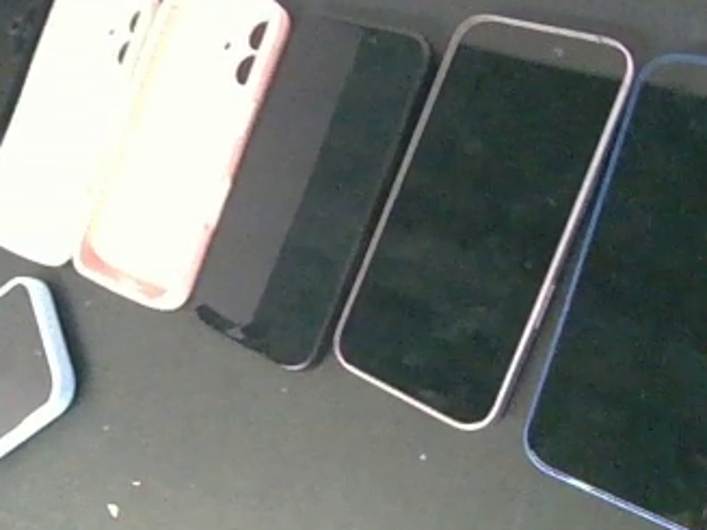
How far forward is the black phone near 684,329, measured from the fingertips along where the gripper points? approx. 0.156 m
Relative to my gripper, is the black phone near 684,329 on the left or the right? right
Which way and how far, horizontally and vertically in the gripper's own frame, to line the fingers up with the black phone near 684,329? right by 0.121 m, down by 0.083 m
